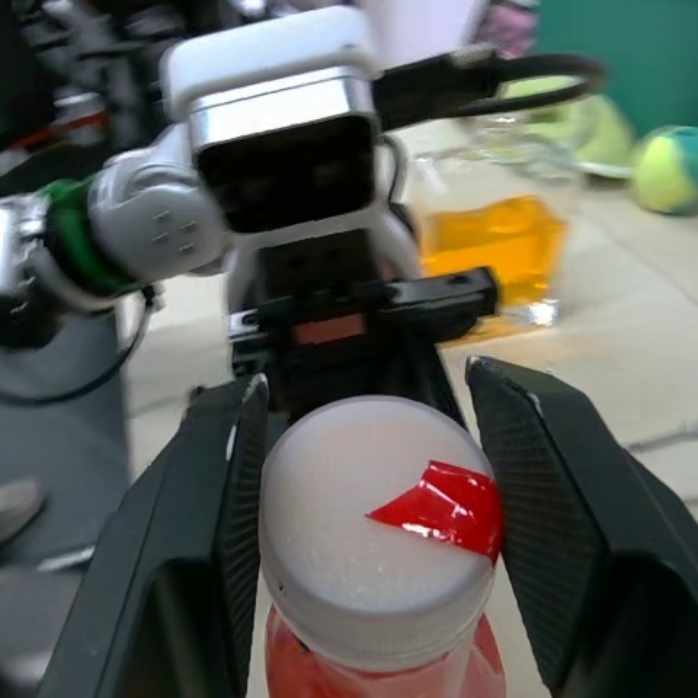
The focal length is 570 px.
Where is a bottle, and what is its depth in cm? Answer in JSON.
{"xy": [377, 617], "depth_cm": 7.4}
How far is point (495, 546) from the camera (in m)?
0.079
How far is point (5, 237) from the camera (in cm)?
27.8
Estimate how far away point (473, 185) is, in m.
0.316
